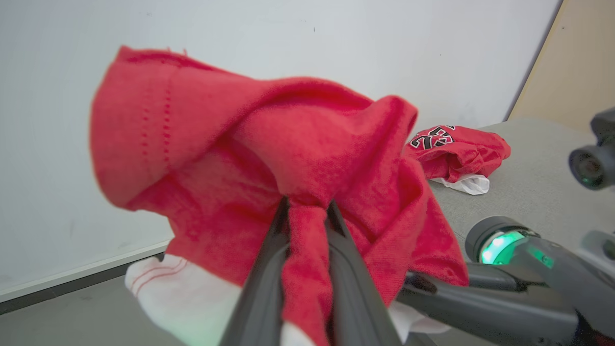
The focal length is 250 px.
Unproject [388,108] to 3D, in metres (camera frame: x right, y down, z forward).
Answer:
(0.033, -0.027, 0.104)

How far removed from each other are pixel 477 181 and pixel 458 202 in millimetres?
63

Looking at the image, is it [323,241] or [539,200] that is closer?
[323,241]

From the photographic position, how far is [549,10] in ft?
3.968

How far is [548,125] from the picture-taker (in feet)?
2.634

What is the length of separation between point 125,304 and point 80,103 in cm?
47.4

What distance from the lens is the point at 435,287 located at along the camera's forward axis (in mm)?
101

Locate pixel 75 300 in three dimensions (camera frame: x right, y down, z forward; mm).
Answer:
(-576, 315, 565)

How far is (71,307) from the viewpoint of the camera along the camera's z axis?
21.59 inches

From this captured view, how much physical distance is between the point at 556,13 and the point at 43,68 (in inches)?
81.67

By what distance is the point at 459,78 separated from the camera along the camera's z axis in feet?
3.437

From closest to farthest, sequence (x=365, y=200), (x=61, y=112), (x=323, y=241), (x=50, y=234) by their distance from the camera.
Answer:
(x=323, y=241) < (x=365, y=200) < (x=61, y=112) < (x=50, y=234)

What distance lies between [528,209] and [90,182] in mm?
871

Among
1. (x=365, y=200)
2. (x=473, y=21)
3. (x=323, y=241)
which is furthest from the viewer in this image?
(x=473, y=21)

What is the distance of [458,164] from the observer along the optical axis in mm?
482

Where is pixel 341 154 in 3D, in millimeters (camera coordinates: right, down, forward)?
(12, -6, 88)

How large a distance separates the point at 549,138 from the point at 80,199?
4.030ft

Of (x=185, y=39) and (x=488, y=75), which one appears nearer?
(x=185, y=39)

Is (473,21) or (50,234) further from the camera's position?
(473,21)

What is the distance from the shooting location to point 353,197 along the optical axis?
0.332ft

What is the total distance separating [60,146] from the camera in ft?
1.465

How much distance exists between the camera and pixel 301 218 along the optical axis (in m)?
0.080

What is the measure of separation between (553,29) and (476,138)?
4.471 ft
